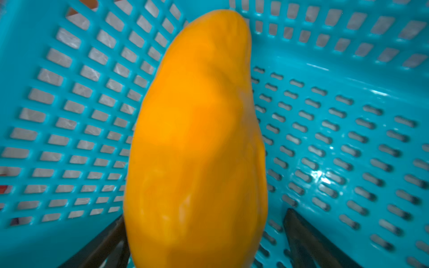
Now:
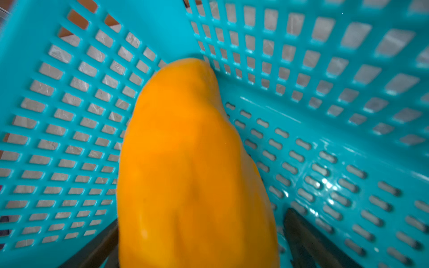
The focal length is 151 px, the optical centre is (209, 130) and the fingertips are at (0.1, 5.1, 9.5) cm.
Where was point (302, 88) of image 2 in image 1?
[353, 32]
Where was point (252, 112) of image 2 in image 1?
[283, 76]
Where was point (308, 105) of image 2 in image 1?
[353, 56]
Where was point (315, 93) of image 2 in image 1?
[368, 36]
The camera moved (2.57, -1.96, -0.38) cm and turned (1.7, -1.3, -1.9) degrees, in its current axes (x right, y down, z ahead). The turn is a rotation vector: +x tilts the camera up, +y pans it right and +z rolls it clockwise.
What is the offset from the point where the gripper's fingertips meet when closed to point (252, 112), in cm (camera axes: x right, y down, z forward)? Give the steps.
Same point in image 1: (283, 76)
Lens distortion: small
Corrected for the turn = (283, 76) rotated by (-1.7, 1.3, 1.9) degrees = (288, 83)
Disparity in x = 288 - 252 = 36 px
Pixels from centre = 288 - 209 = 79 px
Depth = (focal length * move right - pixels from centre * move ahead) / disparity = (151 * 2.57 - 79 * (-0.38)) / 36 = (388.07 - (-30.02)) / 36 = 418.09 / 36 = 11.6 cm
Right of the camera = (x - centre x) * depth / focal length = (252 - 209) * 11.6 / 151 = 3.3 cm
Down from the camera = (y - centre y) * depth / focal length = (112 - 130) * 11.6 / 151 = -1.4 cm
From the fingertips = (right, down, depth) - fingertips = (3.3, -1.4, 11.6) - (0.1, 5.1, 9.5) = (3.2, -6.5, 2.1) cm
Would the fingertips close on that exact spot? no
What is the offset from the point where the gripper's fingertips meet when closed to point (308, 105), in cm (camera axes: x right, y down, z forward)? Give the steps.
Same point in image 1: (353, 56)
Lens distortion: small
Corrected for the turn = (353, 56) rotated by (-1.7, 1.3, 1.9) degrees = (360, 65)
Disparity in x = 360 - 308 = 52 px
Pixels from centre = 360 - 209 = 151 px
Depth = (focal length * move right - pixels from centre * move ahead) / disparity = (151 * 2.57 - 151 * (-0.38)) / 52 = (388.07 - (-57.38)) / 52 = 445.45 / 52 = 8.6 cm
Right of the camera = (x - centre x) * depth / focal length = (308 - 209) * 8.6 / 151 = 5.6 cm
Down from the camera = (y - centre y) * depth / focal length = (105 - 130) * 8.6 / 151 = -1.4 cm
From the fingertips = (right, down, depth) - fingertips = (5.6, -1.4, 8.6) - (0.1, 5.1, 9.5) = (5.5, -6.5, -0.9) cm
Would the fingertips close on that exact spot? no
